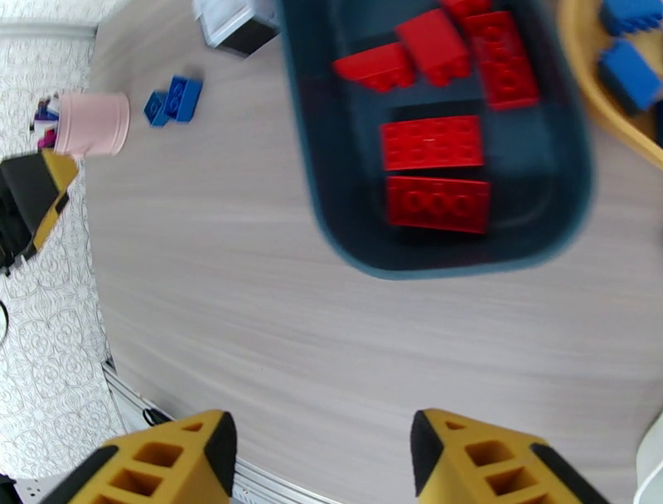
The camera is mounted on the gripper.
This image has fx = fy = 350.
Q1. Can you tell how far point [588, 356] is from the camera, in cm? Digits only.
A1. 19.2

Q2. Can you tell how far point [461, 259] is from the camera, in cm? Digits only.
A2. 18.3

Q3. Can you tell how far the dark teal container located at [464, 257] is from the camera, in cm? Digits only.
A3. 18.3

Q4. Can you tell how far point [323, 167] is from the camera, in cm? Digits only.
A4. 20.9

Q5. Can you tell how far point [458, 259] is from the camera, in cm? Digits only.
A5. 18.4

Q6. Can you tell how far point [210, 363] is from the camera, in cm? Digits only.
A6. 39.5

